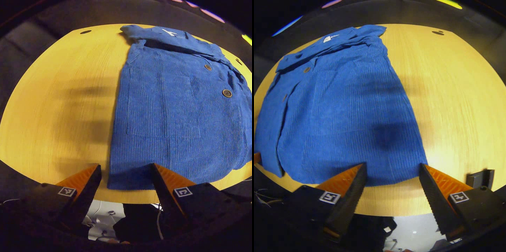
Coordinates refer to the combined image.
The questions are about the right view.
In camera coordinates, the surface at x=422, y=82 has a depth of 18.1 cm.
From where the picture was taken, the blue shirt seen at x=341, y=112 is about 17.1 cm away.
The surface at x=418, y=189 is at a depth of 13.4 cm.
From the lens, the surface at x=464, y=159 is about 13.1 cm away.
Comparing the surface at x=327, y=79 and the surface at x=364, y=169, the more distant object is the surface at x=327, y=79.
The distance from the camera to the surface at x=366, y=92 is 17.7 cm.
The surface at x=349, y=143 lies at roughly 15.6 cm from the camera.
